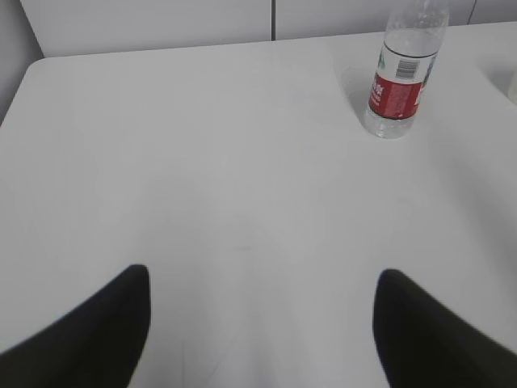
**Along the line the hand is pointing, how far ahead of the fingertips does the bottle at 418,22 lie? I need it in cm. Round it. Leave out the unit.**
34

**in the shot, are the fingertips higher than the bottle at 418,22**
no

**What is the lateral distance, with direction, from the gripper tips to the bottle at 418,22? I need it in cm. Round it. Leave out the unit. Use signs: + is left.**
-16

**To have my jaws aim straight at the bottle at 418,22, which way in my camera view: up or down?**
up

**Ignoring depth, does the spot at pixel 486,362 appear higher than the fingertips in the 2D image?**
no

